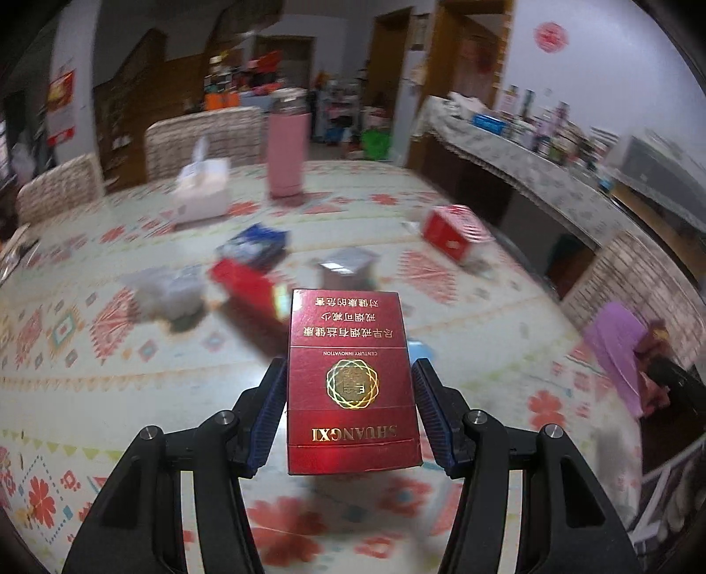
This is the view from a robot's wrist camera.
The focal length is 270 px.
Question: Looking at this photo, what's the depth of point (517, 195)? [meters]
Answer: 1.50 m

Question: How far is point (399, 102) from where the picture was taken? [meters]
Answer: 2.45 m

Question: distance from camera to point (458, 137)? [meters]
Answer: 1.24 m

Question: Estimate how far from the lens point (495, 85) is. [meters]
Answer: 1.32 m

